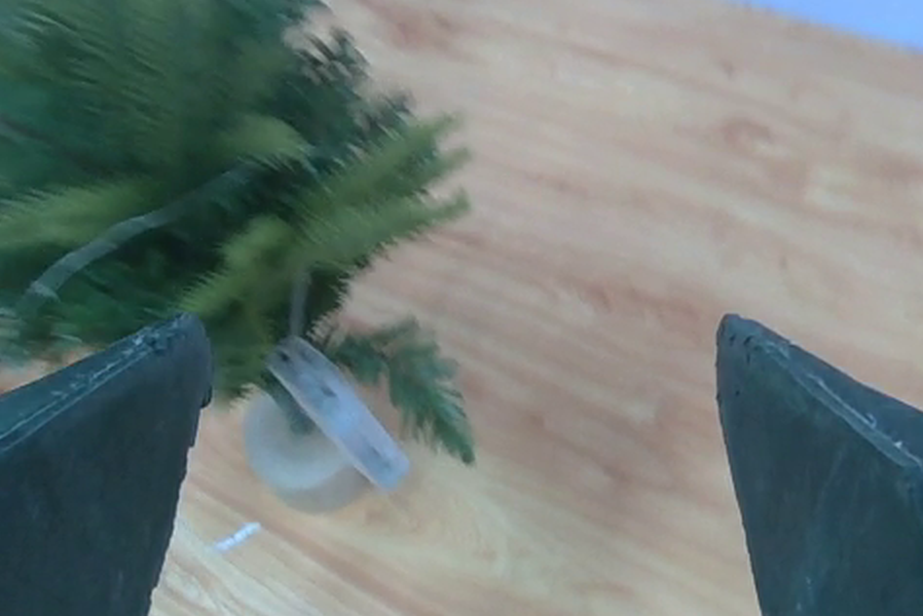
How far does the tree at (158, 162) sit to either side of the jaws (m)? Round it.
Estimate: 0.10 metres left.
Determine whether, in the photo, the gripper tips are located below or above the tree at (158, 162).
In the photo, the gripper tips are below the tree at (158, 162).
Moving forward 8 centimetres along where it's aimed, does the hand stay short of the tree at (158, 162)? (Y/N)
Y
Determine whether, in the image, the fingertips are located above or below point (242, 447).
The fingertips appear above point (242, 447) in the image.
